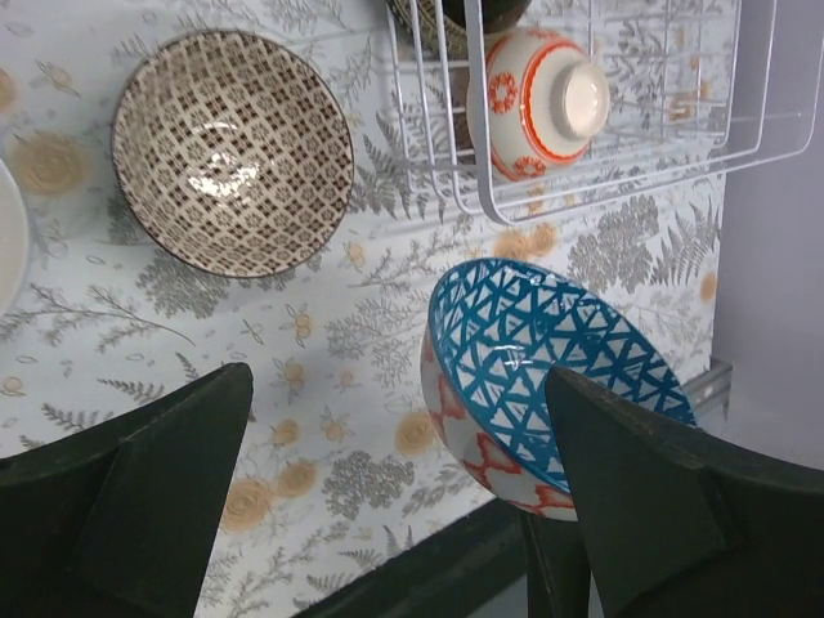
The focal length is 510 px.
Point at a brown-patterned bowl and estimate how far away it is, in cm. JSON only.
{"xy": [233, 155], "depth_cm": 29.0}
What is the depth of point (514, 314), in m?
0.229
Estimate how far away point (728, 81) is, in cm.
57.5
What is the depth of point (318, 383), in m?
0.361
